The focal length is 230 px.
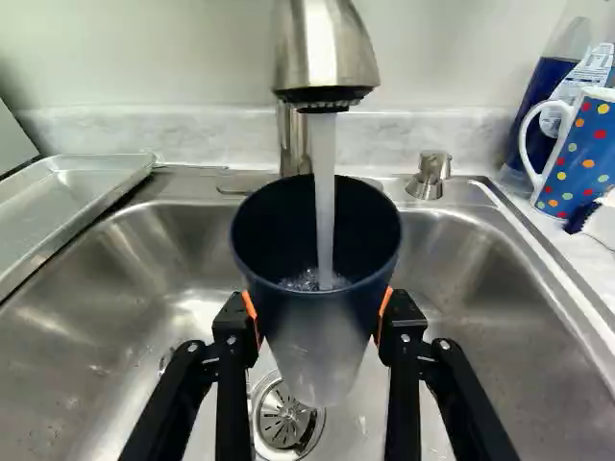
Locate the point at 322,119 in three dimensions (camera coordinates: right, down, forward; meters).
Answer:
(0.003, -0.057, 0.109)

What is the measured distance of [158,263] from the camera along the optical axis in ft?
1.23

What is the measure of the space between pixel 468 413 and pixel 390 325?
0.150ft

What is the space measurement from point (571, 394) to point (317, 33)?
0.33 metres

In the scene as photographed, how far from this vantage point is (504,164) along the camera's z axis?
0.37 m

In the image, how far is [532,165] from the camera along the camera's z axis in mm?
313

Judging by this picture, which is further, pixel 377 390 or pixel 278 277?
pixel 377 390

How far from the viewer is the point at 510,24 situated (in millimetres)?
298

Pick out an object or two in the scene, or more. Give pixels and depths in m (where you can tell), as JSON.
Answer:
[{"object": "brushed-metal faucet", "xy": [325, 58], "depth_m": 0.090}, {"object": "dark blue tapered cup", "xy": [317, 287]}]

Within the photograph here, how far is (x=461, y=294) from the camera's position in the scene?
34.2cm

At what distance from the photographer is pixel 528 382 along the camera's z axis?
234 mm

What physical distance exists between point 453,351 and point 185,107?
482 mm

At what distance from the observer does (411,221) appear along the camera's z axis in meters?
0.33

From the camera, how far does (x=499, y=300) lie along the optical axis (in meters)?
0.28

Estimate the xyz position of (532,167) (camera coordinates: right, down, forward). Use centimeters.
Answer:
(30.1, -10.1, 31.3)

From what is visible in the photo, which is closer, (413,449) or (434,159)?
(413,449)

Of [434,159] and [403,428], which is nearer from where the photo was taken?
[403,428]

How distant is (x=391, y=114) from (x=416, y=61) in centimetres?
7.7
